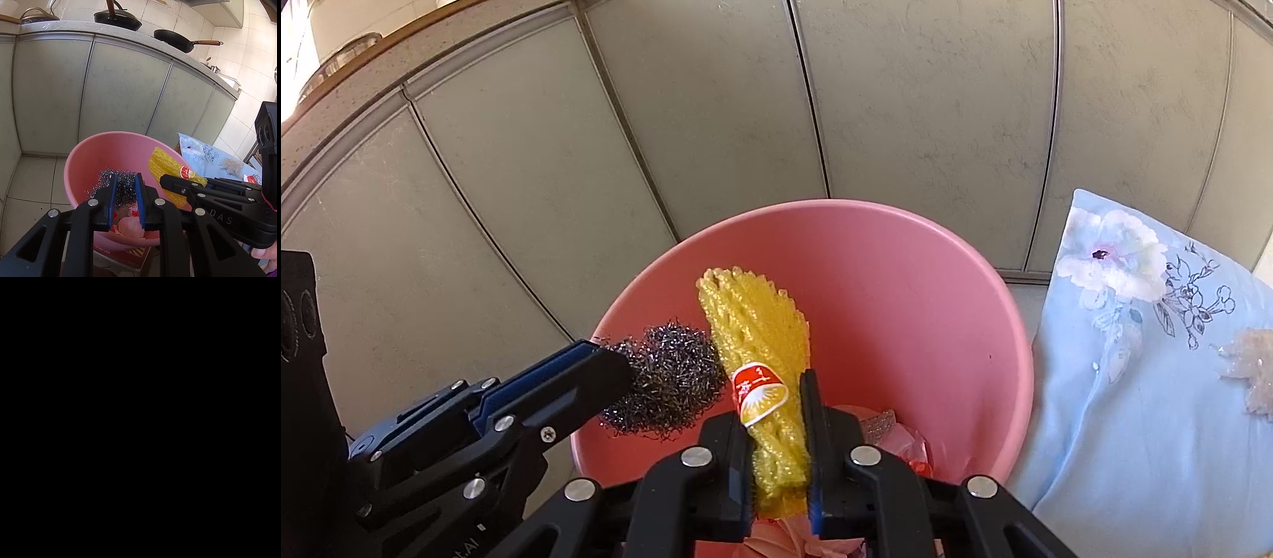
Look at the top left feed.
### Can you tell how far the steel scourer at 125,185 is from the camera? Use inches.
5.1 inches

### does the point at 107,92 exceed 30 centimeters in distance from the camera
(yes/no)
yes

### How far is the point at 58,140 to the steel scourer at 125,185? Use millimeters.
660 millimeters

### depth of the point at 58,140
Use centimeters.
63.3 centimeters

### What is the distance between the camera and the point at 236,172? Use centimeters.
28.2 centimeters

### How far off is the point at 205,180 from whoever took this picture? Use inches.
5.4 inches

